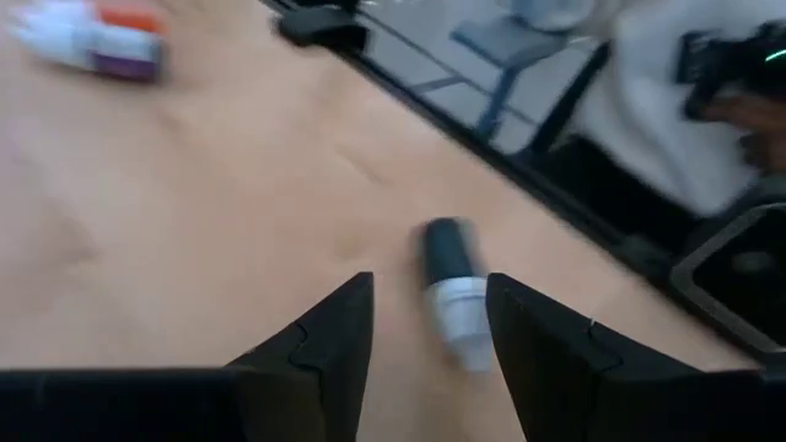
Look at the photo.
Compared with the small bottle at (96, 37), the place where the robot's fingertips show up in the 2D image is lower.
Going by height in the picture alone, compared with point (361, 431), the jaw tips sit higher.
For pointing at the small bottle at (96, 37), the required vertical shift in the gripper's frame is up.
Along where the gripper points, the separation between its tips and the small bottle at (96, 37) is 3 inches.
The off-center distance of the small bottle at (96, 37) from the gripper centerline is 5 inches to the left.
